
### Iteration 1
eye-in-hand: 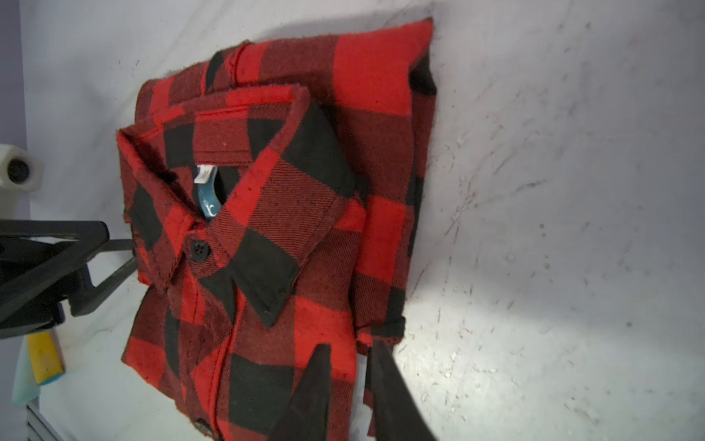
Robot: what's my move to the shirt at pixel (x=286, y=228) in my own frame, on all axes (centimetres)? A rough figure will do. left 3, then up 3, then forward 4

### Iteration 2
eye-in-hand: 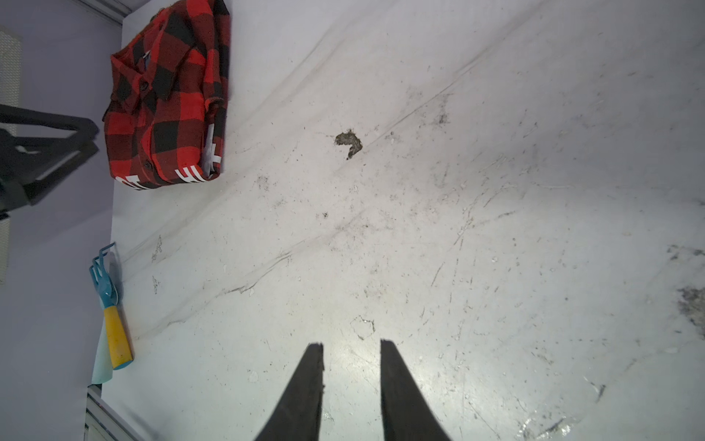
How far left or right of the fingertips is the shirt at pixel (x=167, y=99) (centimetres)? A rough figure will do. left 24
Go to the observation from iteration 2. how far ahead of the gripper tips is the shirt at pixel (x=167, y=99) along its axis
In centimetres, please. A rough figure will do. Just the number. 30

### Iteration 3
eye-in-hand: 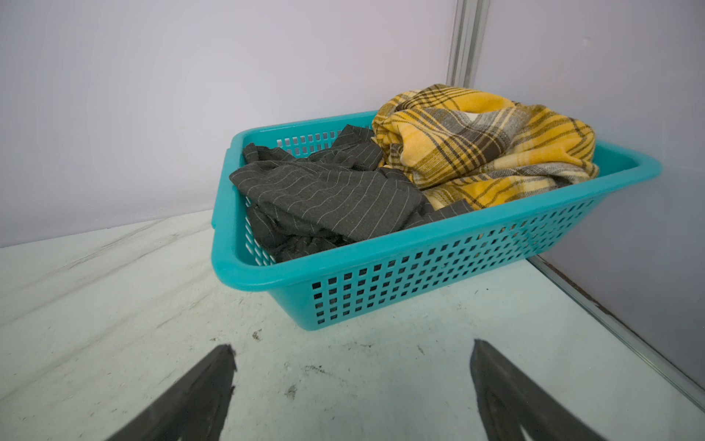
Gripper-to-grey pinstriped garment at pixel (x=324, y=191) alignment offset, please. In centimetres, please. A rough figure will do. left 2, then up 1
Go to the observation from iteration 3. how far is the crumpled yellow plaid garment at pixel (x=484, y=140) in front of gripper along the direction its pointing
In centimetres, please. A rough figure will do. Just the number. 19
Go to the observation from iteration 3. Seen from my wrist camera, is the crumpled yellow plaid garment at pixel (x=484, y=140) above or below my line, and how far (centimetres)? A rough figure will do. up 4
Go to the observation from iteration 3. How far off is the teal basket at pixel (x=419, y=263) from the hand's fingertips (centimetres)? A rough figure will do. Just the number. 11
